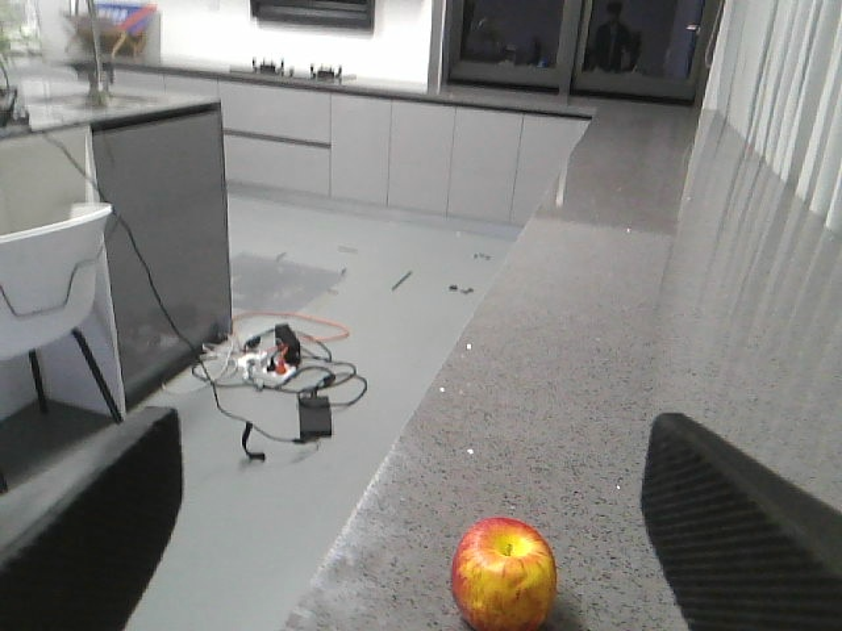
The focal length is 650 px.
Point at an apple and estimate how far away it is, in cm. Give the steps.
Position in the image: (504, 577)
Endpoints: (451, 573), (555, 573)
Span in pixels = 555 - 451 = 104 px
True span ≈ 7.0 cm
Distance from the camera = focal length × true span / span in pixels = 650 × 7.0 / 104 = 43.8 cm
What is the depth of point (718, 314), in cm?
100.5
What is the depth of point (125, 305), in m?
2.025
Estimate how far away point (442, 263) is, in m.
3.556
